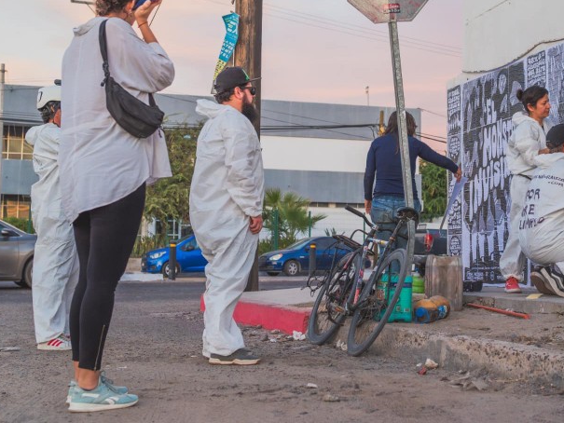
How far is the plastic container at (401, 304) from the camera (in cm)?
618.4
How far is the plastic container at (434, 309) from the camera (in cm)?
624.6
